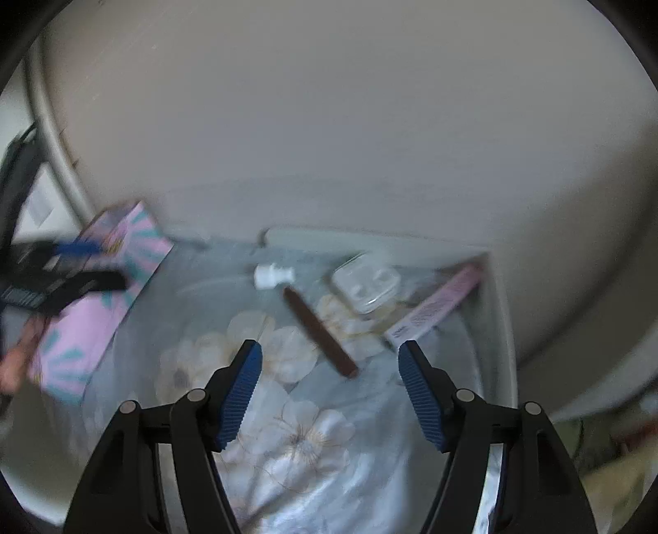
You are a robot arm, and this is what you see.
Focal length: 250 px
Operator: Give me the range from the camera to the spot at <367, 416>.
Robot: 20.5 centimetres
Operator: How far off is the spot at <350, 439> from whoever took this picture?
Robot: 19.2 centimetres
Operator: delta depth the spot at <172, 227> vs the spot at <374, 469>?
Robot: 17.2 centimetres
